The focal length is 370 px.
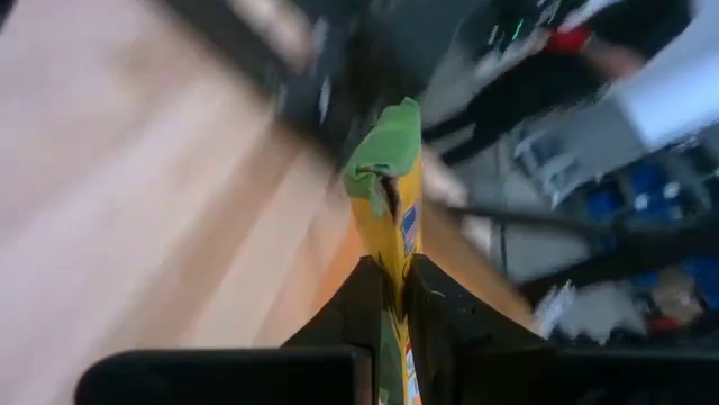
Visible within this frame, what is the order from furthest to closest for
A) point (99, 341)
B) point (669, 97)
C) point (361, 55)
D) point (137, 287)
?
point (669, 97), point (361, 55), point (137, 287), point (99, 341)

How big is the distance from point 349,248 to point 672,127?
10.976ft

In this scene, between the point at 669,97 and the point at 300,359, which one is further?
the point at 669,97

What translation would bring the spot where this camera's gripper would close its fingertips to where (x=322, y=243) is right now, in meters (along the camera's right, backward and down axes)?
(-0.048, -0.245, 0.017)

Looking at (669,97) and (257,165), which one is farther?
(669,97)

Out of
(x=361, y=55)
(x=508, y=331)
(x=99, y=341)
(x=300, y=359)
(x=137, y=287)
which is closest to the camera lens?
(x=300, y=359)

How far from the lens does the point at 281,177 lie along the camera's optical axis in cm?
35.7

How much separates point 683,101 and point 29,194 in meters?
3.600

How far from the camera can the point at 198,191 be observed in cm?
28.7

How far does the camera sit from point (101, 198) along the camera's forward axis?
23.5cm

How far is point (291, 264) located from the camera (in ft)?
1.037

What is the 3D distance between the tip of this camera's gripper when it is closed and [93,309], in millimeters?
193

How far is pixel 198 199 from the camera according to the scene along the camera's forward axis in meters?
0.284

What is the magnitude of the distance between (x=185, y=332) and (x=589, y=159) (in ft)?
9.180

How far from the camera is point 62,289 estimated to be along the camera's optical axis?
0.200 m

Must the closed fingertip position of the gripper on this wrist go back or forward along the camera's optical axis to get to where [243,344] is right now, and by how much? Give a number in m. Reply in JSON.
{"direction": "forward", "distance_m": 0.145}

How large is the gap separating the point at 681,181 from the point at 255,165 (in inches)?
157.41

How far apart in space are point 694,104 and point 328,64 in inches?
133.45

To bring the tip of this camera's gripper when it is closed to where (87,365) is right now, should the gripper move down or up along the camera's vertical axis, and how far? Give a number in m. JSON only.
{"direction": "down", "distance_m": 0.066}

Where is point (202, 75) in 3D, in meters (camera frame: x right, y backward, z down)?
(-0.154, -0.349, -0.125)

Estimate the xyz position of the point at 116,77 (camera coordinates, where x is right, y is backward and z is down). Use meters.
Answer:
(-0.194, -0.283, -0.101)

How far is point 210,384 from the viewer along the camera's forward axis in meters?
0.035

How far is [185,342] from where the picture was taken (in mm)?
230

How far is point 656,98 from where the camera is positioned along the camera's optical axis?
267.8 cm

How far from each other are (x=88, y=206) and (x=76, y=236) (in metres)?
0.021

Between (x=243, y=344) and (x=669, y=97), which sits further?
(x=669, y=97)

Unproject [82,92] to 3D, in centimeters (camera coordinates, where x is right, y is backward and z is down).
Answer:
(-20.1, -25.9, -8.1)
